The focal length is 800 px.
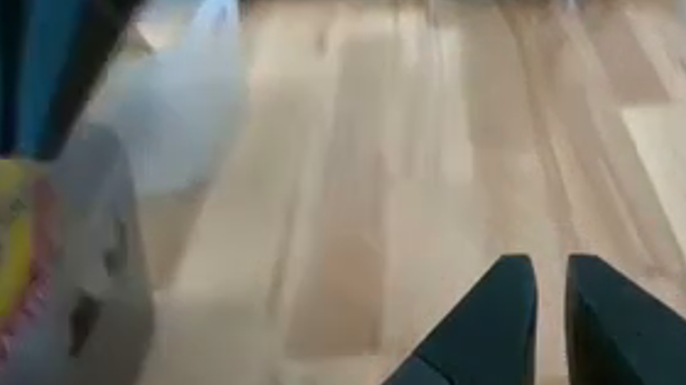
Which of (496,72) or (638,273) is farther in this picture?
(496,72)

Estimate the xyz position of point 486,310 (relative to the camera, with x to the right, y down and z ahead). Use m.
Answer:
(0.016, 0.013, 0.085)

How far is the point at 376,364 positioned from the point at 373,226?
0.281ft

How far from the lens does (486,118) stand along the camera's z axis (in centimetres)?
44.8

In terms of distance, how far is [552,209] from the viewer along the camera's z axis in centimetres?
37.2

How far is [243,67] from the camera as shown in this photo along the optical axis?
537mm

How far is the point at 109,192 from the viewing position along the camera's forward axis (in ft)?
0.957

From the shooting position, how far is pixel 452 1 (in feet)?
1.941

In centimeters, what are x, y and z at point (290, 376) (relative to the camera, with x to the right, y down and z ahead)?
(-1.8, 6.9, 31.1)

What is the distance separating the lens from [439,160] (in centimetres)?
41.8

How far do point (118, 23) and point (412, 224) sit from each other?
209 mm

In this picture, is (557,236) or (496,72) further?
(496,72)

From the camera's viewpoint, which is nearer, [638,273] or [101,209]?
[101,209]

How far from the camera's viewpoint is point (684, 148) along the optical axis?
397 millimetres

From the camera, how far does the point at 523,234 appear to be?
360 mm

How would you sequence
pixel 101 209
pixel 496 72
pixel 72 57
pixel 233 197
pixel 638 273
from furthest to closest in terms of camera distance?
1. pixel 496 72
2. pixel 233 197
3. pixel 638 273
4. pixel 101 209
5. pixel 72 57

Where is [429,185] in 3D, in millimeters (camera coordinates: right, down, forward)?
(45, -4, 401)

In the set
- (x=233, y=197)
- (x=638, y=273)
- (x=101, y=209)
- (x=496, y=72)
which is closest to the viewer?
(x=101, y=209)

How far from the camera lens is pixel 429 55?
52.1cm

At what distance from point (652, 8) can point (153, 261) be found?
38.4 centimetres

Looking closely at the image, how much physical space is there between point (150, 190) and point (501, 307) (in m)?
0.352

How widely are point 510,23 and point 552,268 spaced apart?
261 mm

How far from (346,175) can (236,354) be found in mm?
125
